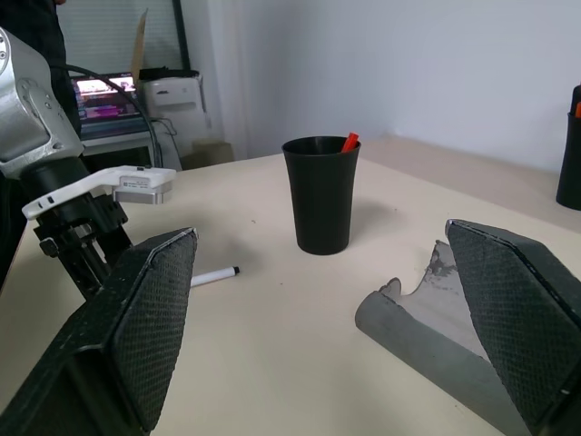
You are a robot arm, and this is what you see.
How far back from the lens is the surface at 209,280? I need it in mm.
360 mm.

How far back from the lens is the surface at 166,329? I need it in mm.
75 mm.

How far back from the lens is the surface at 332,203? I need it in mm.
369 mm.

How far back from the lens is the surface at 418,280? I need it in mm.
333 mm.

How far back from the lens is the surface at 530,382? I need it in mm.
67 mm.

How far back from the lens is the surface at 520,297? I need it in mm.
70 mm.

